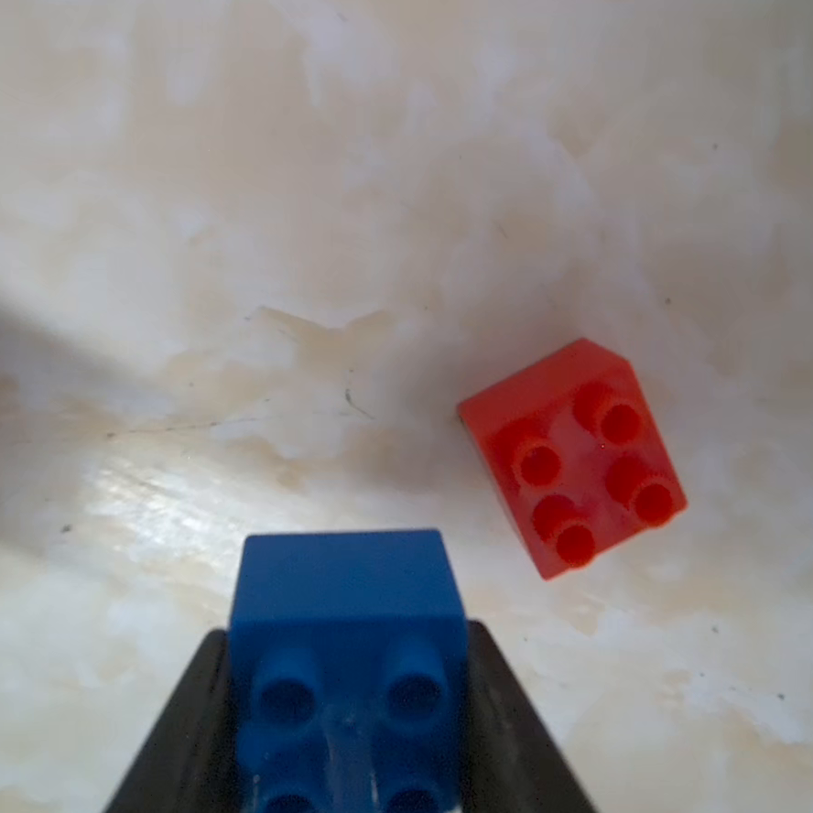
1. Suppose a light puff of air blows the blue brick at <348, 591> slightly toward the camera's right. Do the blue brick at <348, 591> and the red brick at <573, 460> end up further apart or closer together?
Closer together.
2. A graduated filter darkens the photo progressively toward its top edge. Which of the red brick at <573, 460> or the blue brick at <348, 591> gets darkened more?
The red brick.
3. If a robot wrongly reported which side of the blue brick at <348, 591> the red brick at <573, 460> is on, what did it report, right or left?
Left.
